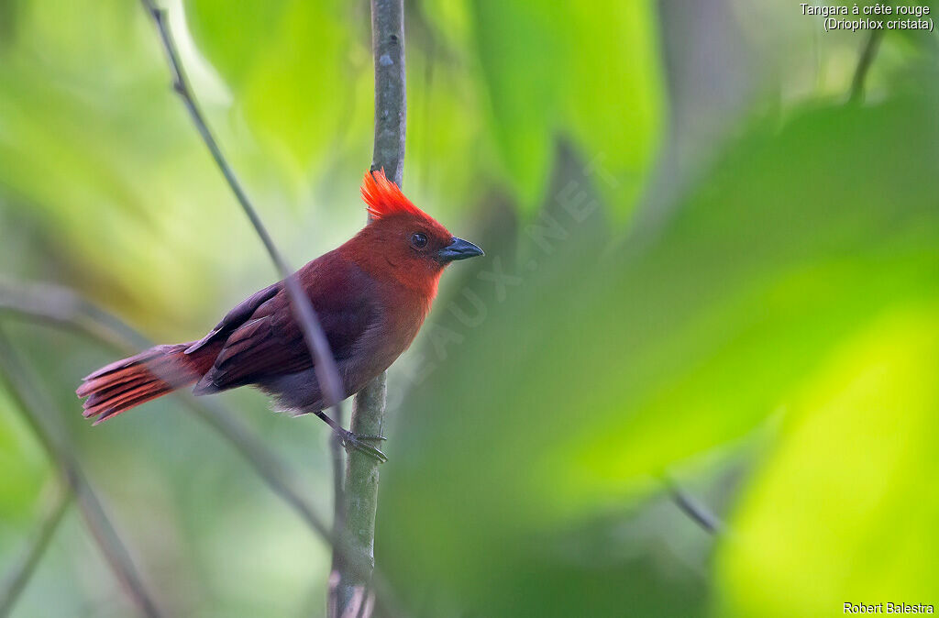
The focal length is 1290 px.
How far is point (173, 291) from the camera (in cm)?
59.9
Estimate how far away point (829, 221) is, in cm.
24.8
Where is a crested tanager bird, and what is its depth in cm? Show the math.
Location: (270, 335)
Edges: (95, 422), (468, 241)
Apparent span = sqrt((468 - 95)**2 + (422 - 241)**2) = 415 px
True span ~ 15.0 cm
Distance from the camera = focal length * true span / apparent span = 1290 * 15.0 / 415 = 46.6 cm
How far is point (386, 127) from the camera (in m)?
0.386
